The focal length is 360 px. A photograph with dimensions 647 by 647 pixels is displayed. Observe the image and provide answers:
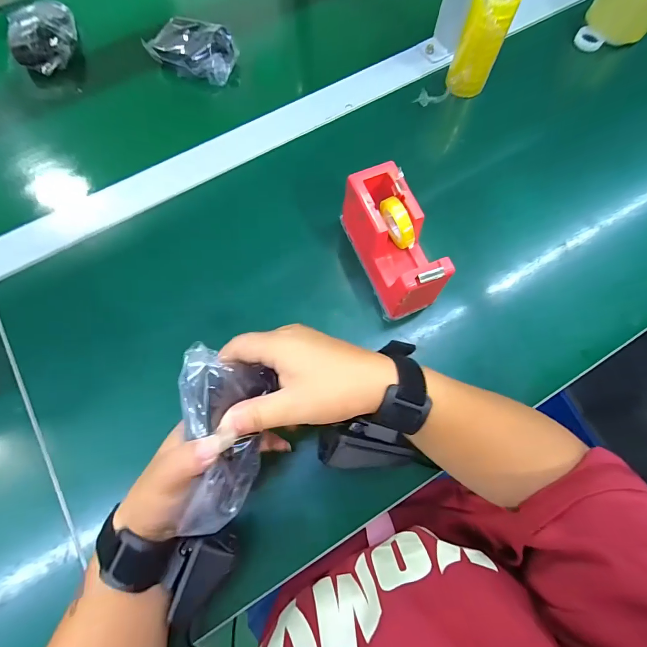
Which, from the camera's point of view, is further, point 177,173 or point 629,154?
point 629,154

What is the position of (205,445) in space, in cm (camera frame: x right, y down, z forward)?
(-6.9, 7.1, 21.0)

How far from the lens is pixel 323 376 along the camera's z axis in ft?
0.759

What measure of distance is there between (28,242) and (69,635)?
38.8 centimetres

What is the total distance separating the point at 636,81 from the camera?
1125mm

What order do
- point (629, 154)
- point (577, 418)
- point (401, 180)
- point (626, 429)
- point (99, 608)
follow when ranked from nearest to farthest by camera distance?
point (99, 608), point (401, 180), point (626, 429), point (577, 418), point (629, 154)

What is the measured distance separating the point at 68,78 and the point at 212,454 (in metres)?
0.609

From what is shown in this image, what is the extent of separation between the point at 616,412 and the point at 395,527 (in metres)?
0.474

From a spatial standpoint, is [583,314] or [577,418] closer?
[583,314]

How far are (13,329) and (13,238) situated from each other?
0.364 feet

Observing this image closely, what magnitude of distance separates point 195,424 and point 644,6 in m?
0.722

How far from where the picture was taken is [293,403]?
22.9 centimetres

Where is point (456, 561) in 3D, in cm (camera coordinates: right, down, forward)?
(8.9, 15.8, 24.1)

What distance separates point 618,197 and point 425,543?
50.19 inches

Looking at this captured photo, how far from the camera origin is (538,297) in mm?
713

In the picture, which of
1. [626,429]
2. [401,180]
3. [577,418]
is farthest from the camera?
[577,418]

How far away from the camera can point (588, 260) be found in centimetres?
60.0

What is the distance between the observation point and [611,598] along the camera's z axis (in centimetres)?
17.5

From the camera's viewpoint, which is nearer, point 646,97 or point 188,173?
point 188,173

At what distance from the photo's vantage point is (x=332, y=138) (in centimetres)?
46.8

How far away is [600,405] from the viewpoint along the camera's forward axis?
639mm

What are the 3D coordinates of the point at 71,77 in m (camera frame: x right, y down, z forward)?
(-0.363, -0.354, 0.521)

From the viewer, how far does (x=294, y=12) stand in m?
0.763
